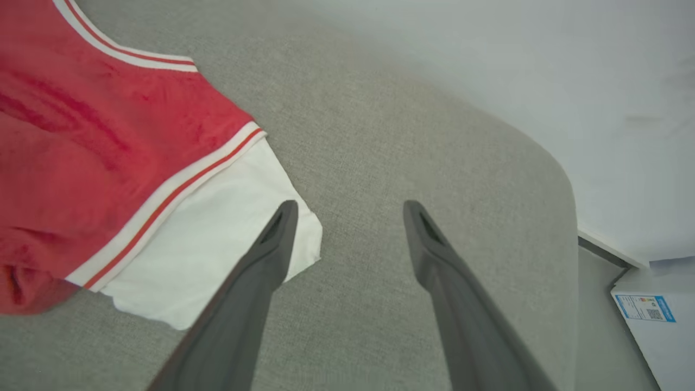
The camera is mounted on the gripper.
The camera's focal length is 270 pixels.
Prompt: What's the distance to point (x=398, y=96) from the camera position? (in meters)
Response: 0.301 meters

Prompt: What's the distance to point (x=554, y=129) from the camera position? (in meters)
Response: 0.473 meters

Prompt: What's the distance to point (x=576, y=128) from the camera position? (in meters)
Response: 0.456 meters

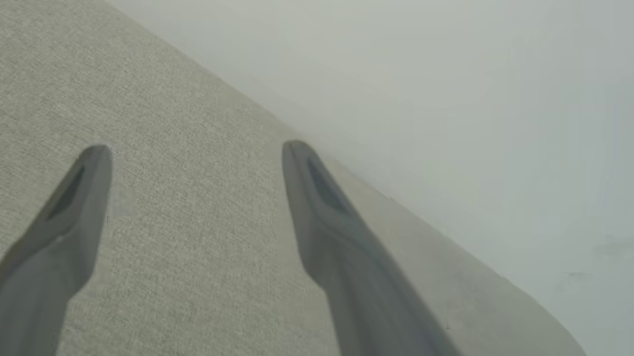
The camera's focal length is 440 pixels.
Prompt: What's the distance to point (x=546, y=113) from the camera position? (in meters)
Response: 0.704 meters

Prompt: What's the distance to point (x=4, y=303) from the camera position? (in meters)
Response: 0.059 meters

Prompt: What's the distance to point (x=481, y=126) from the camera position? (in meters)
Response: 0.709 meters

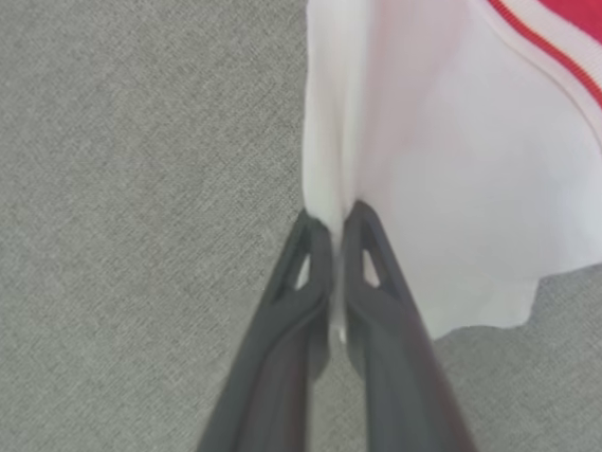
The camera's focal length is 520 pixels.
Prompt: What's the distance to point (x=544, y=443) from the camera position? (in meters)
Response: 0.180 meters

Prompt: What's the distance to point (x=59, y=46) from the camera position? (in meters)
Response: 0.226 meters

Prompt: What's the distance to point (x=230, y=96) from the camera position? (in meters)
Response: 0.199 meters

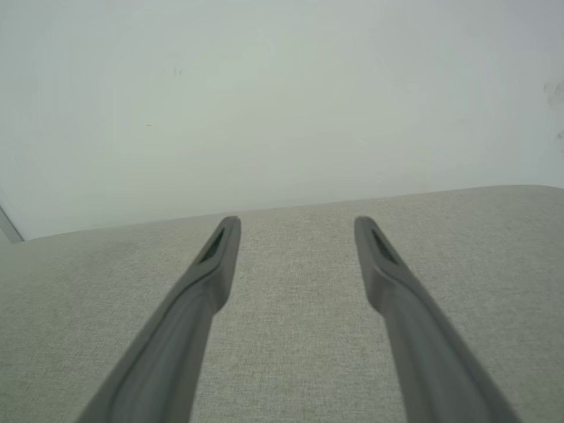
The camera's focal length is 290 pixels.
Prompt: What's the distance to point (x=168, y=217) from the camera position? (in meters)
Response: 0.741 meters

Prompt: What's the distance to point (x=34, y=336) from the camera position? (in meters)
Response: 0.315 meters

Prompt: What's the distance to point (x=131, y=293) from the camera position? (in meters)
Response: 0.349 meters

